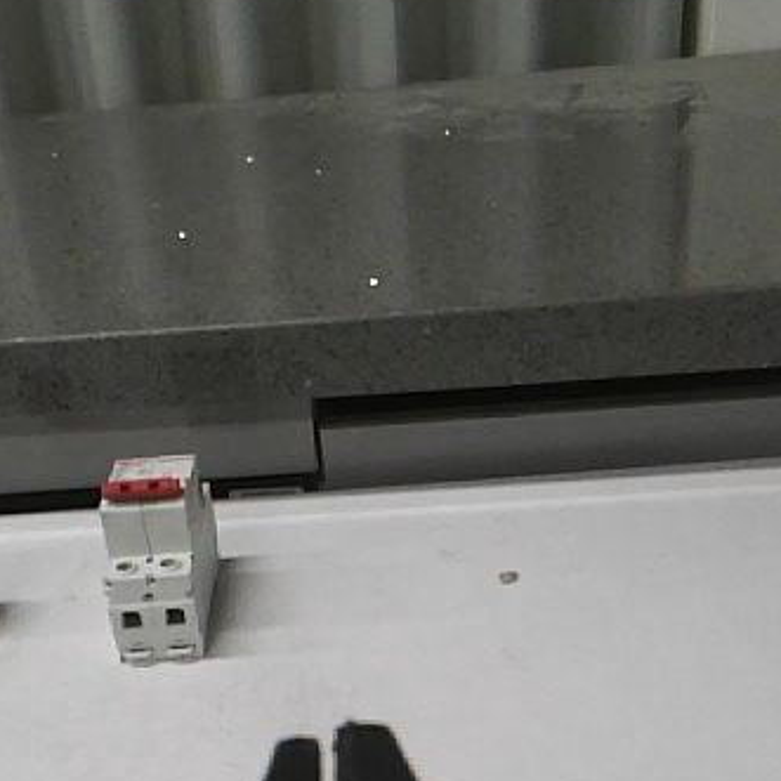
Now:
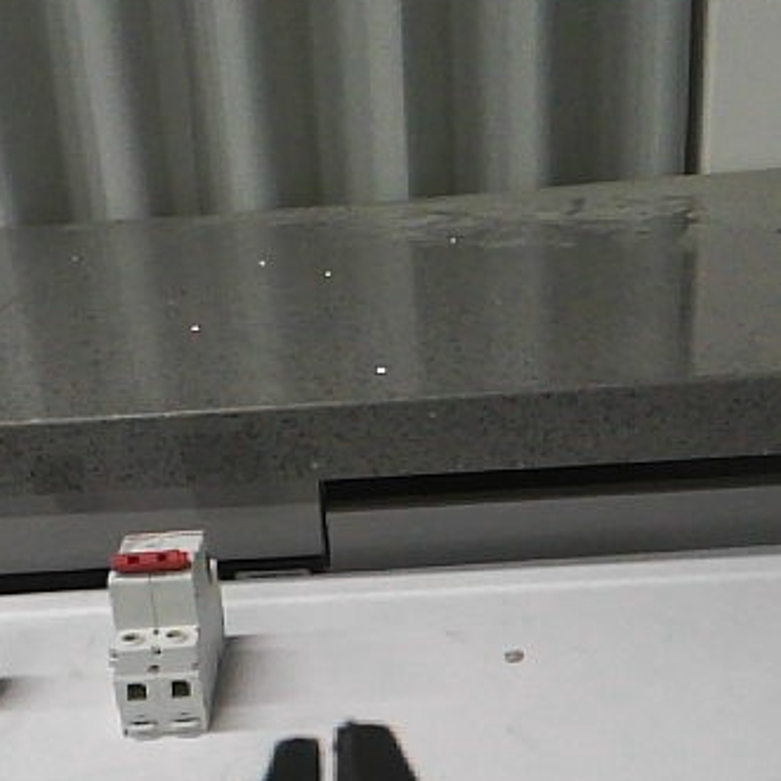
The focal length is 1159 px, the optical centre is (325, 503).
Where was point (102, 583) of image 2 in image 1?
[94, 505]
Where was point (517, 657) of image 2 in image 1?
[512, 578]
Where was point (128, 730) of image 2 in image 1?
[125, 657]
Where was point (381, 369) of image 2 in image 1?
[373, 280]
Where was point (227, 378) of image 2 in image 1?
[216, 292]
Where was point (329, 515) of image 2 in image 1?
[322, 432]
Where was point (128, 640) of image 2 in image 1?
[122, 569]
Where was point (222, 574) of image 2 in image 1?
[216, 494]
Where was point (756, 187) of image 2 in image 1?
[761, 70]
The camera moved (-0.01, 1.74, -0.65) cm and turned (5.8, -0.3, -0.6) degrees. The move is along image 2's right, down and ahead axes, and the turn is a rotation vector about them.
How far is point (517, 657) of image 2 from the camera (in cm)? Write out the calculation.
Match in image 1: (512, 578)
Lens distortion: small
With the camera's turn undone = (512, 578) rotated by (-5.8, 0.3, 0.6) degrees = (519, 699)
Shift in y = 699 − 657 = 42 px
Pixels from centre = 699 − 503 = 196 px
Depth = (focal length × move down − pixels from centre × move ahead) ÷ shift = (1159 × 1.74 − 196 × (-0.65)) ÷ 42 = (2016.66 − (-127.4)) ÷ 42 = 2144.06 ÷ 42 = 51.0 cm
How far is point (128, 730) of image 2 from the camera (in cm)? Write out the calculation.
Match in image 1: (125, 657)
Lens distortion: small
With the camera's turn undone = (125, 657) rotated by (-5.8, 0.3, 0.6) degrees = (125, 776)
Shift in y = 776 − 730 = 46 px
Pixels from centre = 776 − 503 = 273 px
Depth = (focal length × move down − pixels from centre × move ahead) ÷ shift = (1159 × 1.74 − 273 × (-0.65)) ÷ 46 = (2016.66 − (-177.45)) ÷ 46 = 2194.11 ÷ 46 = 47.7 cm
